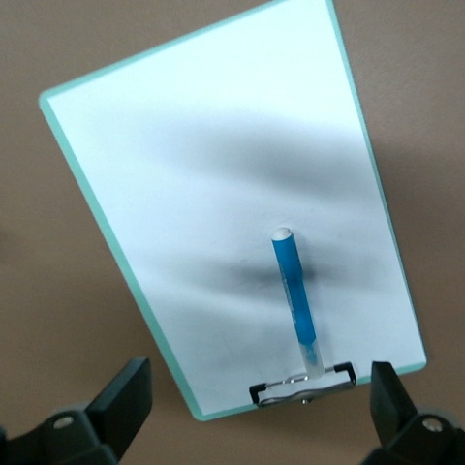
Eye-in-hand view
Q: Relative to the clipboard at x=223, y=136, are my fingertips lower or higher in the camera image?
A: lower
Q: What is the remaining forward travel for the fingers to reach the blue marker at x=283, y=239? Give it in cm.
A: 12.7 centimeters
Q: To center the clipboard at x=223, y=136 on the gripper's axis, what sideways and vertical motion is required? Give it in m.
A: 0.037 meters left, then 0.118 meters up
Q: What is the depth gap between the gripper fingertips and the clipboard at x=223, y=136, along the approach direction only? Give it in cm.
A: 12.8 centimeters
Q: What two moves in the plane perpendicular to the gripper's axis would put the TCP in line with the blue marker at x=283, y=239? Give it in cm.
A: 0.8 centimeters right, then 4.1 centimeters up
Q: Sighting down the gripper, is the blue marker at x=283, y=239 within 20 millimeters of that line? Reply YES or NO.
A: NO
